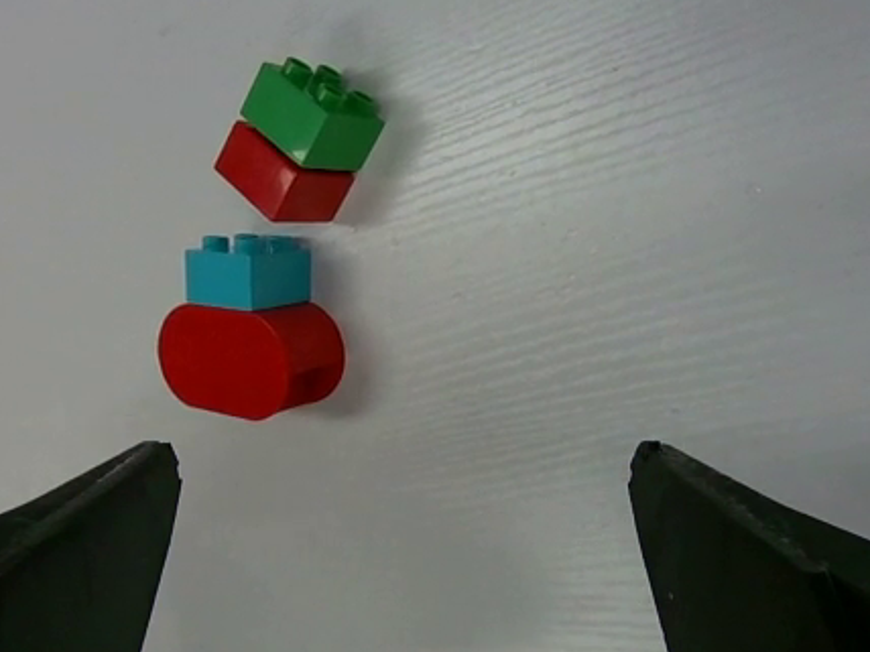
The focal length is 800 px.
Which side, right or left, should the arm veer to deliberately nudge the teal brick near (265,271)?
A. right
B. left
B
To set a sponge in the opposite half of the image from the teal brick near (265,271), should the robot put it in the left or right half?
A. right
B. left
A
